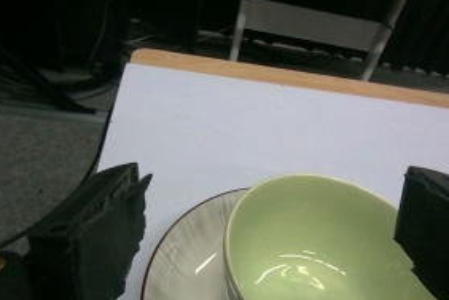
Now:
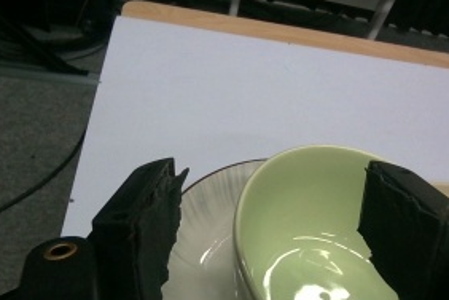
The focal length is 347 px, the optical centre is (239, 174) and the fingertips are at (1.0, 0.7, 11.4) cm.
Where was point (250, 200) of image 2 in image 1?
[239, 219]
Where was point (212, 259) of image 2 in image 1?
[207, 273]
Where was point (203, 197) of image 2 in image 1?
[200, 220]
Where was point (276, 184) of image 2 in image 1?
[265, 205]
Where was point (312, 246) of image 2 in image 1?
[297, 263]
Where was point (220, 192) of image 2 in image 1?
[216, 215]
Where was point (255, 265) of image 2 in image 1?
[244, 278]
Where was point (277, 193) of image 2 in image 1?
[264, 214]
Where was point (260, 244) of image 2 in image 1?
[248, 260]
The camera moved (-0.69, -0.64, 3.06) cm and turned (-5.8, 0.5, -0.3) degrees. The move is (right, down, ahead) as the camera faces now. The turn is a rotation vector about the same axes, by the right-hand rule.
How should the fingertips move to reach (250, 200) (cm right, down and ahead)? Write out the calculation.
Same point in image 1: (239, 219)
Lens distortion: small
Corrected for the turn = (239, 219) rotated by (5.8, -0.5, 0.3) degrees = (236, 184)
Shift in y = 184 − 200 = -16 px
Pixels from centre = 184 − 174 = 10 px
Depth = (focal length × move down − pixels from centre × move ahead) / shift = (347 × (-0.64) − 10 × 3.06) / (-16) = (-222.08 − 30.6) / (-16) = -252.68 / (-16) = 15.8 cm
Right of the camera = (x − centre x) × depth / focal length = (250 − 239) × 15.8 / 347 = 0.5 cm
Down from the camera = (y − centre y) × depth / focal length = (200 − 174) × 15.8 / 347 = 1.2 cm
Offset = (right, down, depth) − fingertips = (0.5, 1.2, 15.8) − (1.0, 0.7, 11.4) = (-0.5, 0.5, 4.4) cm
Is that point where the fingertips would close? no
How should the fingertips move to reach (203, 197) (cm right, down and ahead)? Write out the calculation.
Same point in image 1: (200, 220)
Lens distortion: small, but the point shifts too little to triangulate reliably
Depth ≈ 20.1 cm
Right of the camera = (x − centre x) × depth / focal length = (203 − 239) × 20.1 / 347 = -2.1 cm
Down from the camera = (y − centre y) × depth / focal length = (197 − 174) × 20.1 / 347 = 1.3 cm
Offset = (right, down, depth) − fingertips = (-2.1, 1.3, 20.1) − (1.0, 0.7, 11.4) = (-3.1, 0.6, 8.7) cm
Is that point where the fingertips would close? no
